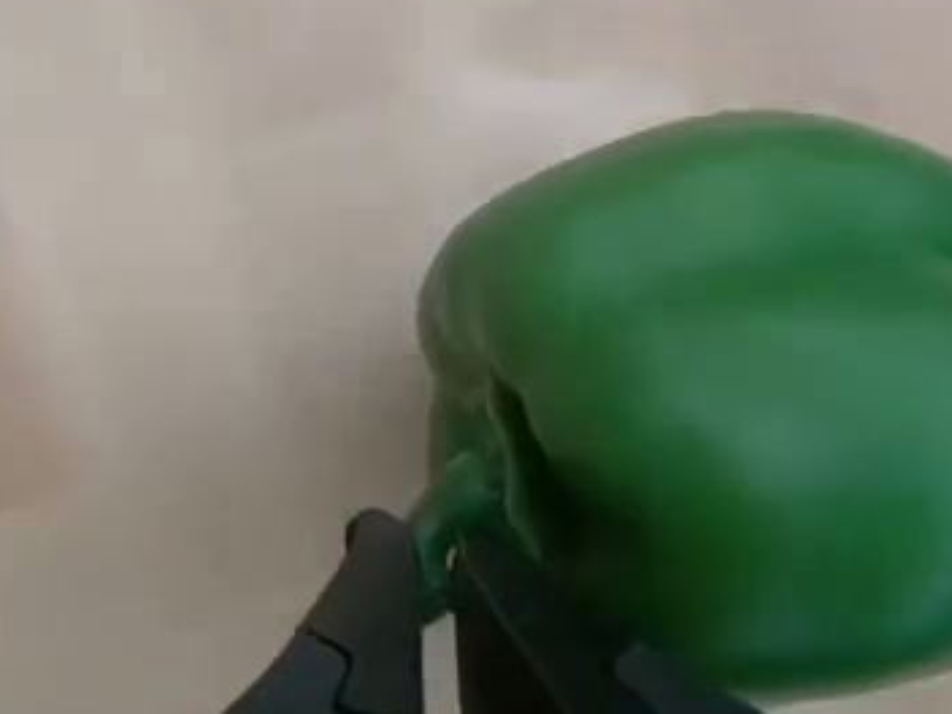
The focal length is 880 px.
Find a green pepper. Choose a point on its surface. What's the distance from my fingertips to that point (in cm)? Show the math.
Where the fingertips would meet: pixel (454, 562), depth ≈ 10.9 cm
Green pepper: pixel (788, 417), depth ≈ 8.9 cm
Ahead = object depth - fingertip depth = 8.9 - 10.9 = -2.0 cm
Right of the fingertips ≈ 3.2 cm
Down from the fingertips ≈ -1.8 cm
Total distance = sqrt(ahead^2 + right^2 + down^2) = sqrt((-2.0)^2 + 3.2^2 + (-1.8)^2) = 4.2 cm
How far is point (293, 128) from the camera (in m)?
0.173
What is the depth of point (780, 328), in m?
0.092
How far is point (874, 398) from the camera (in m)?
0.089
